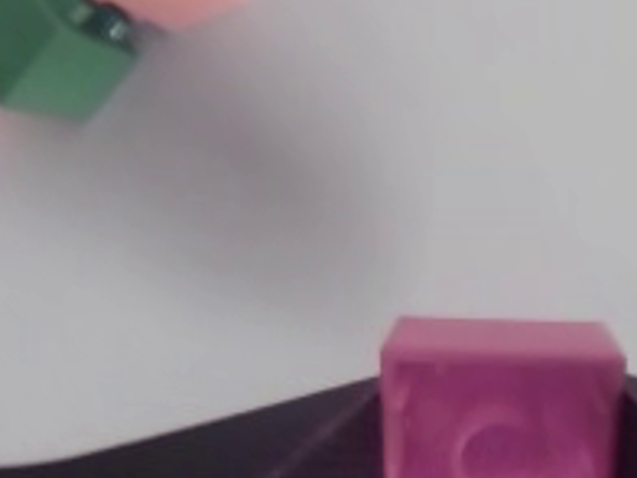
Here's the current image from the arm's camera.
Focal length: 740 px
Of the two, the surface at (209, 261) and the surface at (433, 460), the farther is the surface at (209, 261).
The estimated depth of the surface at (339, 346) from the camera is 144 mm.
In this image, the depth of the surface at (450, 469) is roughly 89 mm.
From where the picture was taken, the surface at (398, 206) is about 140 mm away.
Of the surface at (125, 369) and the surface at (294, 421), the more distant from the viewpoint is the surface at (125, 369).
